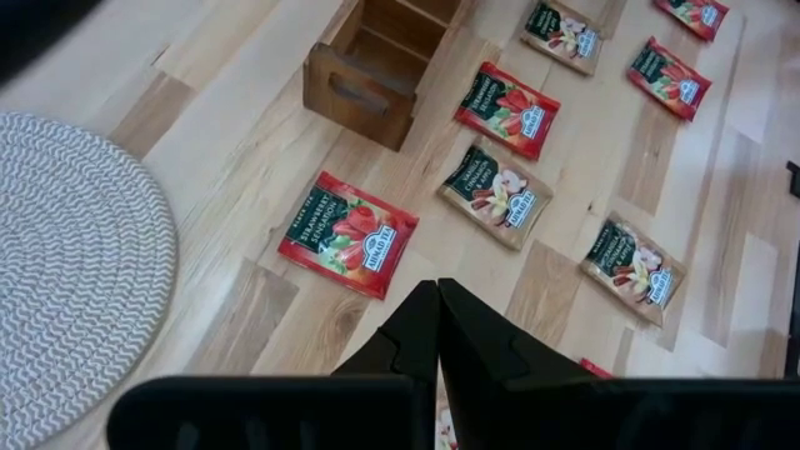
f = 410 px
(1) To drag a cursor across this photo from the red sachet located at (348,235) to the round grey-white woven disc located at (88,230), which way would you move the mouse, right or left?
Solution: left
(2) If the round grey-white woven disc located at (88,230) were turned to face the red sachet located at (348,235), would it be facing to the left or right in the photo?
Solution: right
